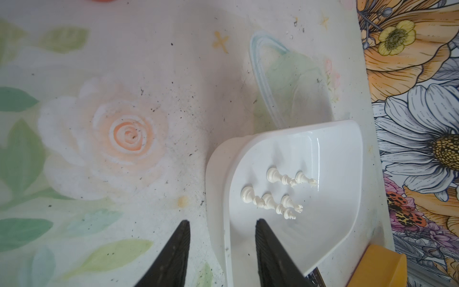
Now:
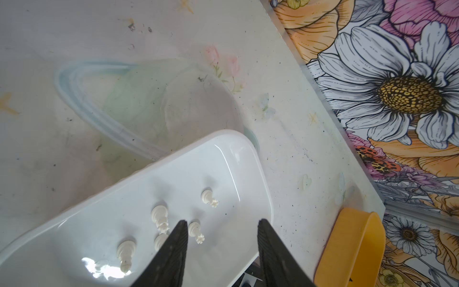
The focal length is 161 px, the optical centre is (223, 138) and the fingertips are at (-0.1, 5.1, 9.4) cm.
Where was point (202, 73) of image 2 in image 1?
[320, 77]
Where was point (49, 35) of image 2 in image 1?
[257, 7]
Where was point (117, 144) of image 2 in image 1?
[264, 104]
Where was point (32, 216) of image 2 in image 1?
[208, 133]
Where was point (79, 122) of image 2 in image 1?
[252, 76]
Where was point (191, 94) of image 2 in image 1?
[310, 89]
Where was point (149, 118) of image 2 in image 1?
[285, 95]
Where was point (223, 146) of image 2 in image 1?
[323, 140]
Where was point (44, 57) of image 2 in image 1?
[251, 21]
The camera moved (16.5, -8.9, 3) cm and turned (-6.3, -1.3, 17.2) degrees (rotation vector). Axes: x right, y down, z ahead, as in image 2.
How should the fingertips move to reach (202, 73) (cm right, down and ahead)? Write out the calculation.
Same point in image 1: (320, 77)
Lens distortion: small
Without the rotation = (320, 77) rotated by (6.3, 1.3, -17.2) degrees = (304, 26)
Shift in x = 304 − 202 = 102 px
Pixels from centre = 304 − 223 = 81 px
Depth = (focal length × move right − pixels from centre × move ahead) / shift = (161 × 16.5 − 81 × 3) / 102 = (2656.5 − 243) / 102 = 2413.5 / 102 = 23.7 cm
Right of the camera ≈ -3.1 cm
Down from the camera ≈ -8.9 cm
From the fingertips = (right, down, depth) − fingertips = (-3.1, -8.9, 23.7) − (-0.1, 5.1, 9.4) = (-3.0, -14.0, 14.3) cm
Between the fingers? no
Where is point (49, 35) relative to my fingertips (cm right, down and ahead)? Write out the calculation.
Same point in image 1: (257, 7)
Lens distortion: small
Without the rotation = (257, 7) rotated by (6.3, 1.3, -17.2) degrees = (217, -31)
Shift in x = 217 − 49 = 168 px
Pixels from centre = 217 − 223 = -6 px
Depth = (focal length × move right − pixels from centre × move ahead) / shift = (161 × 16.5 − (-6) × 3) / 168 = (2656.5 − (-18)) / 168 = 2674.5 / 168 = 15.9 cm
Right of the camera ≈ -17.3 cm
Down from the camera ≈ -9.4 cm
From the fingertips = (right, down, depth) − fingertips = (-17.3, -9.4, 15.9) − (-0.1, 5.1, 9.4) = (-17.2, -14.5, 6.5) cm
Between the fingers? no
